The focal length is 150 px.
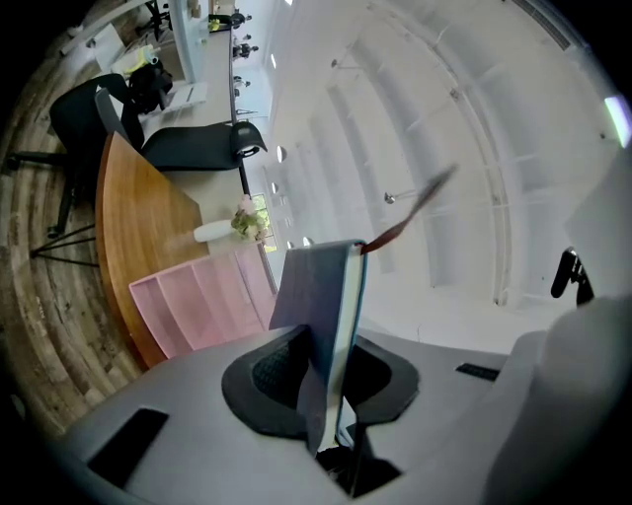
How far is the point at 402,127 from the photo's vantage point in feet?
6.297

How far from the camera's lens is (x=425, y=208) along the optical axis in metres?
2.093

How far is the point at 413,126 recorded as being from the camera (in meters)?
1.783
